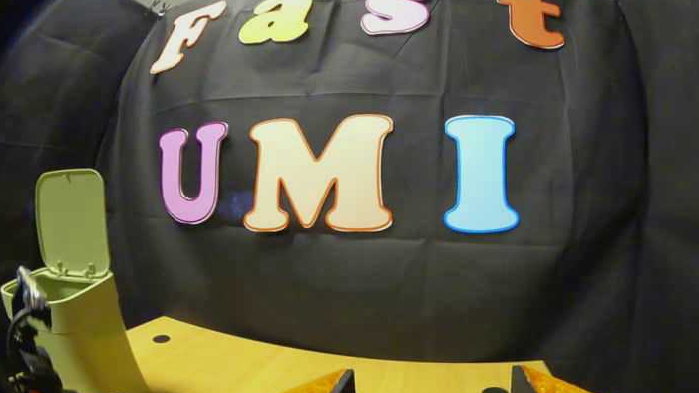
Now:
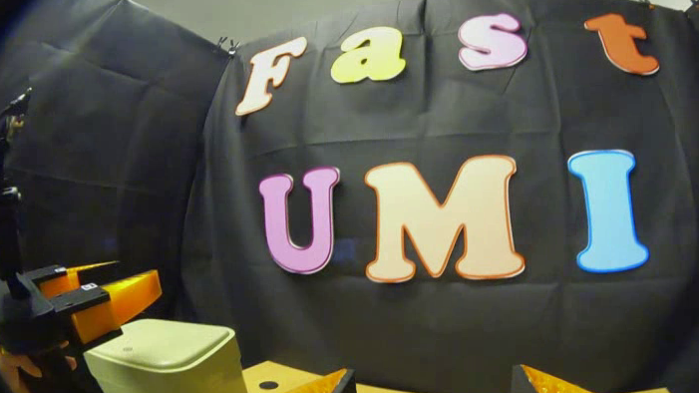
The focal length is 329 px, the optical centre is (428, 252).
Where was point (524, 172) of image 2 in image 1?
[401, 131]
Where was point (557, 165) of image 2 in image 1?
[435, 126]
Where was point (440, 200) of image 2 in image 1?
[316, 155]
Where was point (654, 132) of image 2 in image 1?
[542, 103]
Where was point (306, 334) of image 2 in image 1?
[192, 288]
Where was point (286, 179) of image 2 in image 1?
[182, 133]
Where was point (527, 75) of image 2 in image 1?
[422, 41]
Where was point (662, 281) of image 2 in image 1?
[534, 248]
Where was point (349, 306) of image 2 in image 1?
[230, 258]
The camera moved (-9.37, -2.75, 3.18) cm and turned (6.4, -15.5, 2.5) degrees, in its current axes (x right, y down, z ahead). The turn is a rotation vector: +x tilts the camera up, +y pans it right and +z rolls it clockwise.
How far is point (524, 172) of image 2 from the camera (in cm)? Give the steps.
In image 1: (401, 131)
Lens distortion: too large to triangulate
Depth ~ 65.9 cm
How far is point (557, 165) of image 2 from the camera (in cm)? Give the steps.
In image 1: (435, 126)
Lens distortion: too large to triangulate
Depth ~ 63.7 cm
